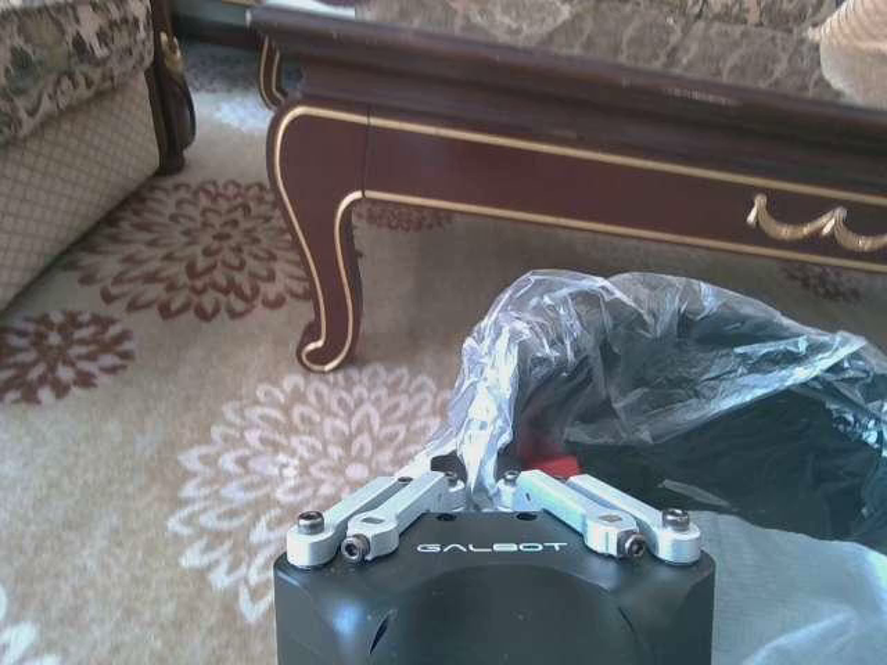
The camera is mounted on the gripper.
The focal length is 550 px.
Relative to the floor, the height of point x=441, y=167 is 35.2 centimetres.
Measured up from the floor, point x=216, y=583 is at 0.0 centimetres.
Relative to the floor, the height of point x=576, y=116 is 43.6 centimetres.
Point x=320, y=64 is 44.7 centimetres above the floor.
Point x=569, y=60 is 49.4 centimetres above the floor.
